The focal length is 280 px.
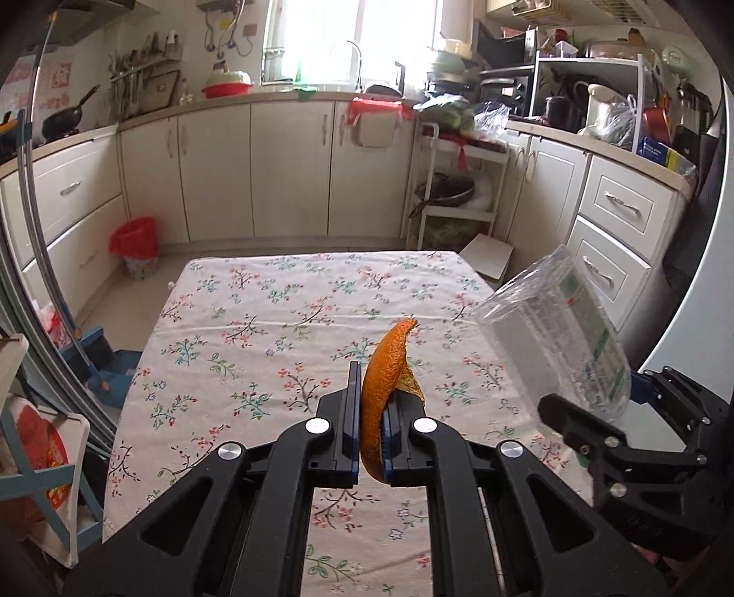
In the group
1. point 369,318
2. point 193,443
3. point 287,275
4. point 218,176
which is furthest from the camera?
point 218,176

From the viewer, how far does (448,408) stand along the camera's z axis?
0.249 m

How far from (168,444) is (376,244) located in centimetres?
132.4

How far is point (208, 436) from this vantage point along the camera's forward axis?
0.640 feet

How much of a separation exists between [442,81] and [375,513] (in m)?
1.769

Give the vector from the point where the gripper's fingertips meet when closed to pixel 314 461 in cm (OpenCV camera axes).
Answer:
(-1.4, 1.0, -6.2)

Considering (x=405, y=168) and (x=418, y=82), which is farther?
(x=418, y=82)

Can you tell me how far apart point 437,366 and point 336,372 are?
10.9 cm

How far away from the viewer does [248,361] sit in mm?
274

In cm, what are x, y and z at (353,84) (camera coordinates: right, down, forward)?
(-7.4, -126.8, 132.3)

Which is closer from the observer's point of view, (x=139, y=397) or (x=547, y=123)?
(x=139, y=397)

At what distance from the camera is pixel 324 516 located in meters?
0.157

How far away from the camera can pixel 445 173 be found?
111.6 cm

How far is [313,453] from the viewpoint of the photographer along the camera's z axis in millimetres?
71

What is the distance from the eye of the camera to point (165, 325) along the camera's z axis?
28.9 centimetres

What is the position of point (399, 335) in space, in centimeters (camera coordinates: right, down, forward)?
(1.3, 1.4, 10.9)

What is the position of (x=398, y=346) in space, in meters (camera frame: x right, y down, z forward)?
(0.012, 0.018, 0.104)

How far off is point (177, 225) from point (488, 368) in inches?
57.88

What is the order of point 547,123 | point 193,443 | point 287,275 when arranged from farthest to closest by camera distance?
point 547,123 > point 287,275 > point 193,443

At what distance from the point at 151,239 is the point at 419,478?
1.456 m

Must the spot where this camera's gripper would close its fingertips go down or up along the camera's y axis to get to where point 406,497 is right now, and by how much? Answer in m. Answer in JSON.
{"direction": "down", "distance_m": 0.117}

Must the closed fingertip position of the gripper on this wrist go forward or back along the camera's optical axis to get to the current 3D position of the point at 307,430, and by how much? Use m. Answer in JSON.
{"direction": "back", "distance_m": 0.054}

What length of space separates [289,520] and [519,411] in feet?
0.893

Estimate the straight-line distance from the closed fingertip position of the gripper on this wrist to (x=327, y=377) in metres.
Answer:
0.151

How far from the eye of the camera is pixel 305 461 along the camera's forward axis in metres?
0.065

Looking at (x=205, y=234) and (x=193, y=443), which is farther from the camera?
(x=205, y=234)

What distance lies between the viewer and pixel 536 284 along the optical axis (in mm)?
111
